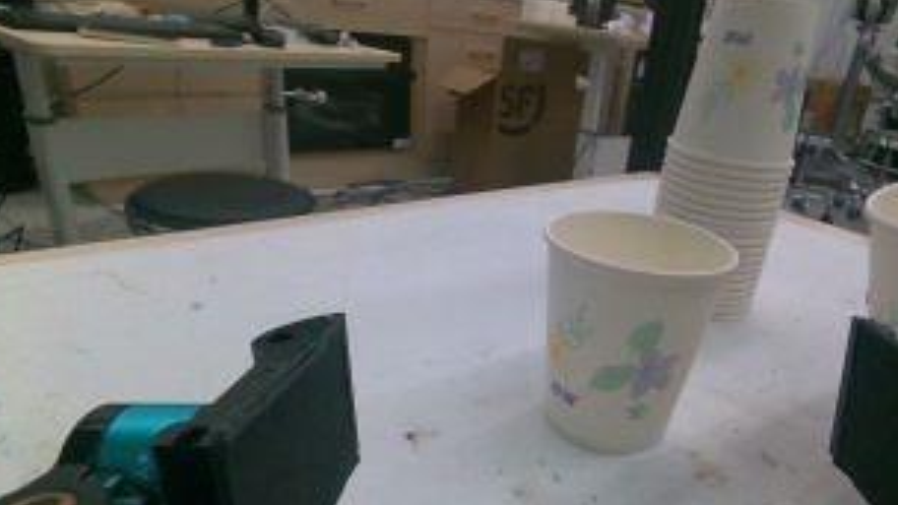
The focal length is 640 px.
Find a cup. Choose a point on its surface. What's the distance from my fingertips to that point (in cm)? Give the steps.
Where the fingertips would meet: pixel (592, 387), depth ≈ 11.4 cm
Cup: pixel (618, 243), depth ≈ 27.4 cm
Forward = object depth - fingertip depth = 27.4 - 11.4 = 16.0 cm
Right of the fingertips ≈ 2.5 cm
Down from the fingertips ≈ -5.1 cm
Total distance = √(forward² + right² + down²) = √(16.0² + 2.5² + (-5.1)²) = 17.0 cm
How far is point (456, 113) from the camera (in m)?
2.73
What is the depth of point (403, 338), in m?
0.32
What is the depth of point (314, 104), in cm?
249.5
